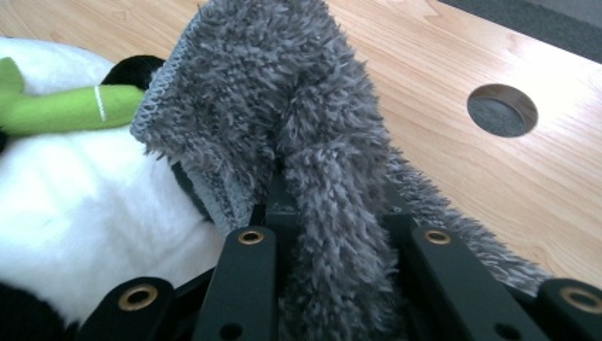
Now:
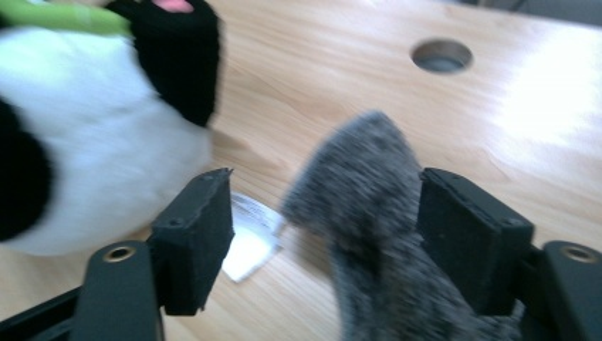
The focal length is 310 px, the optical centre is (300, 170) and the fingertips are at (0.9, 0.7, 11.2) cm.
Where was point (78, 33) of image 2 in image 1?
[91, 132]
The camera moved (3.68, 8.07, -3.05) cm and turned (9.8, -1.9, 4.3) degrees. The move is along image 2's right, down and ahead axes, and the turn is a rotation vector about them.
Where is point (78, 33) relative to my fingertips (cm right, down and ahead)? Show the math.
Match in image 1: (91, 132)
Lens distortion: small
Without the rotation = (91, 132) rotated by (-9.8, 1.9, -4.3) degrees = (106, 200)
Disparity in y = 200 - 33 = 167 px
Pixels from centre = 200 - 170 = 30 px
Depth = (focal length * move down - pixels from centre * move ahead) / disparity = (310 * 8.07 - 30 * (-3.05)) / 167 = (2501.7 - (-91.5)) / 167 = 2593.2 / 167 = 15.5 cm
Right of the camera = (x - centre x) * depth / focal length = (78 - 300) * 15.5 / 310 = -11.1 cm
Down from the camera = (y - centre y) * depth / focal length = (33 - 170) * 15.5 / 310 = -6.8 cm
From the fingertips = (right, down, depth) - fingertips = (-11.1, -6.8, 15.5) - (0.9, 0.7, 11.2) = (-12.0, -7.5, 4.3) cm
Between the fingers? no
